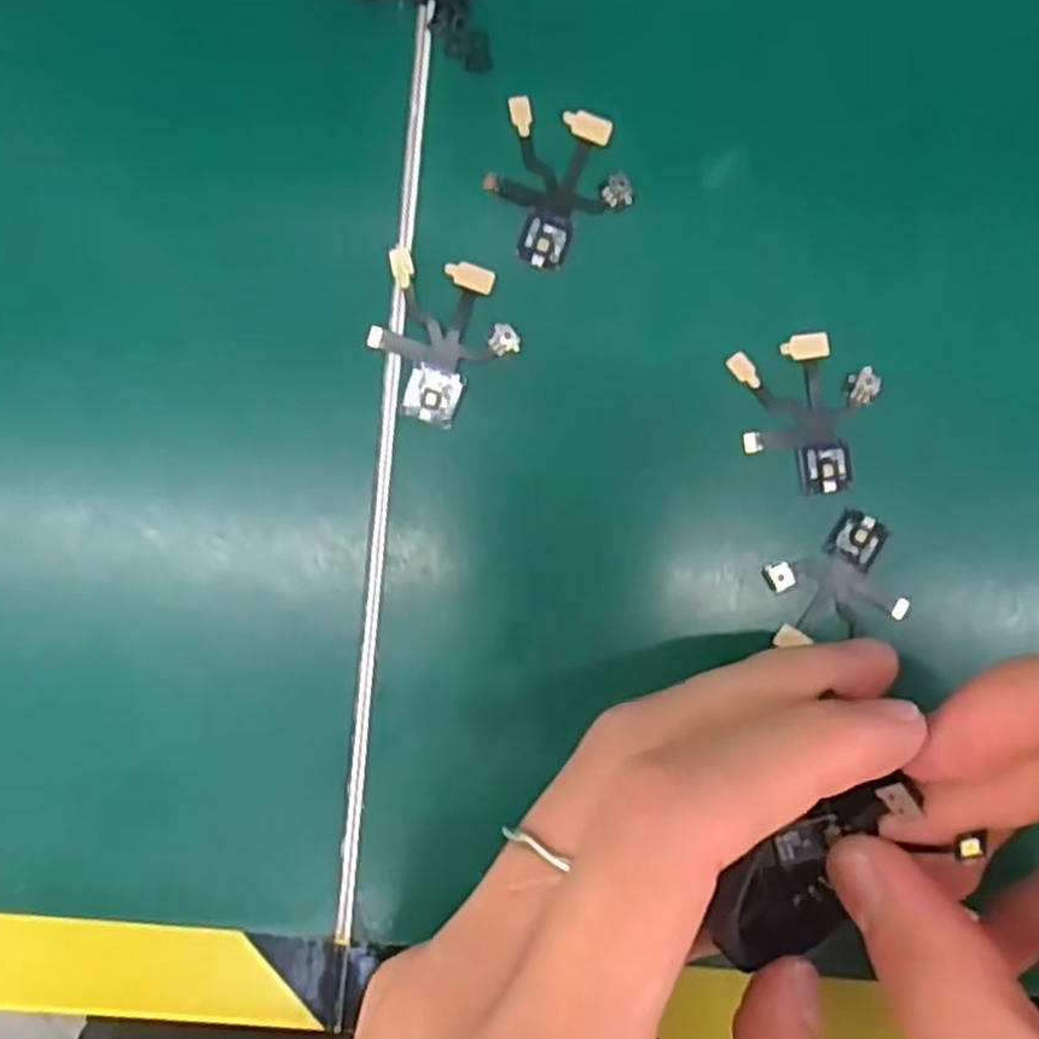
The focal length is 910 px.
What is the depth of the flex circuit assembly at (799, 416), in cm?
20.2
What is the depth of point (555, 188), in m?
0.199
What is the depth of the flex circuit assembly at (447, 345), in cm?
19.9
